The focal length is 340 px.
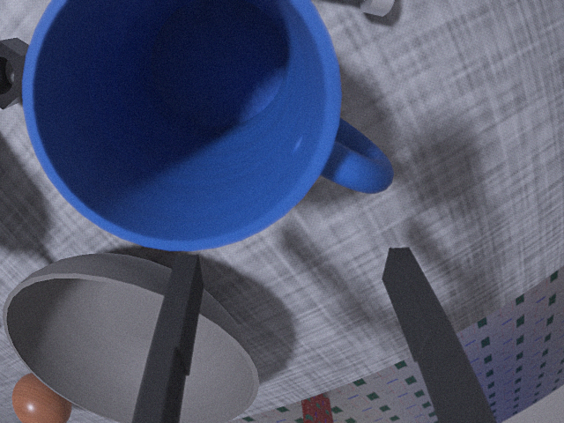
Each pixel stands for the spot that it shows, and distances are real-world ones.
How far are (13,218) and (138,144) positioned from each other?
0.15m

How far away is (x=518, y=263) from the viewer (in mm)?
232

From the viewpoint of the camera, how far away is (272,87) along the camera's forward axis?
0.500 feet

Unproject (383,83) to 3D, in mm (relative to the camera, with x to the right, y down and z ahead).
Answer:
(52, -64, 158)

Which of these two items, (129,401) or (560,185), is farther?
(129,401)

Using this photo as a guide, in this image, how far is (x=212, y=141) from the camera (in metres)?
0.14

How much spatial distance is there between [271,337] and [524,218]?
21.2 centimetres

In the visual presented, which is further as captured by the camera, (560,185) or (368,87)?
(560,185)

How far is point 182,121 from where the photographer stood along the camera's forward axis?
152mm

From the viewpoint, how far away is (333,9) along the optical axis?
13.8 centimetres

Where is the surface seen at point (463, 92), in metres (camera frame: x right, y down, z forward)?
(0.101, -0.065, 0.161)

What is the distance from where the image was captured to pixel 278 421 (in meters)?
2.10

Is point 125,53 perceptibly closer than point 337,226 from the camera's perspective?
Yes

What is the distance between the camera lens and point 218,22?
0.14 m

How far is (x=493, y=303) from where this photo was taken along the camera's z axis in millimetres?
254

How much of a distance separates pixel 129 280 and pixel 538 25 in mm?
261

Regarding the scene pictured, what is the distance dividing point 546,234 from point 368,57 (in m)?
0.21
